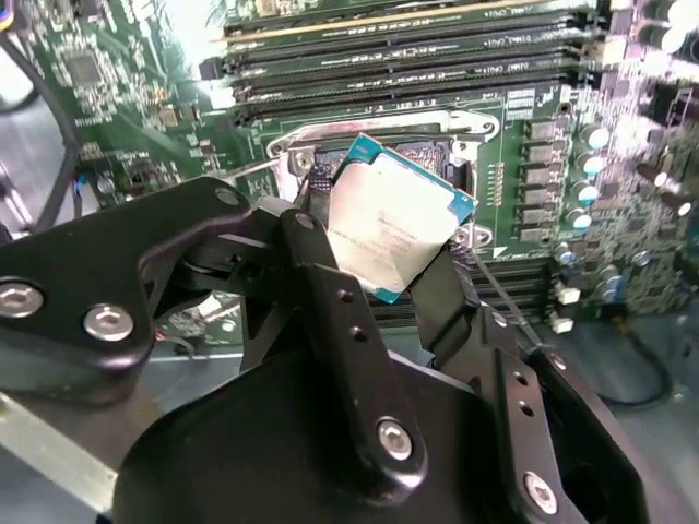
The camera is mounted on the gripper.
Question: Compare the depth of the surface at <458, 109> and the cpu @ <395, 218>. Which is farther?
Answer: It would be the surface at <458, 109>.

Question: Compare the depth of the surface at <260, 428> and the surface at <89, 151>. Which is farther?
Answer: It would be the surface at <89, 151>.

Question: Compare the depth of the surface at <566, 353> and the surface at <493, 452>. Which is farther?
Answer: It would be the surface at <566, 353>.

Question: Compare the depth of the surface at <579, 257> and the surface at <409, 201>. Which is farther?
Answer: It would be the surface at <579, 257>.

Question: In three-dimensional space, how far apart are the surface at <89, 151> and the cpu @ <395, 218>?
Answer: Best guess: 153 millimetres.

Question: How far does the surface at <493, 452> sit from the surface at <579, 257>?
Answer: They're about 181 millimetres apart.

